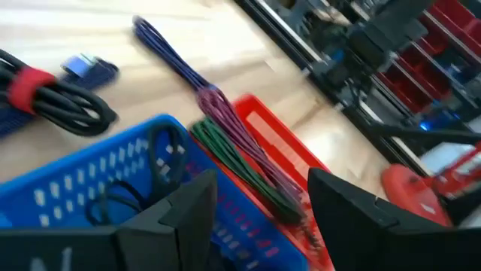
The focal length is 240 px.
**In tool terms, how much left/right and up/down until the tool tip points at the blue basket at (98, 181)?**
0.106 m left, 0.026 m down

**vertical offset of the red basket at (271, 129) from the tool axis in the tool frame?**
0.029 m down

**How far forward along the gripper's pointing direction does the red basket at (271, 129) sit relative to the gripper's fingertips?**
0.166 m

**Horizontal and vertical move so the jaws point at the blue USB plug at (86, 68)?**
0.155 m left, 0.040 m up

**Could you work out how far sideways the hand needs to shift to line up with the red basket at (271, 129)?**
0.022 m right

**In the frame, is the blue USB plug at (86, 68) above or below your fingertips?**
above

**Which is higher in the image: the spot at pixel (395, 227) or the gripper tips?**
the gripper tips

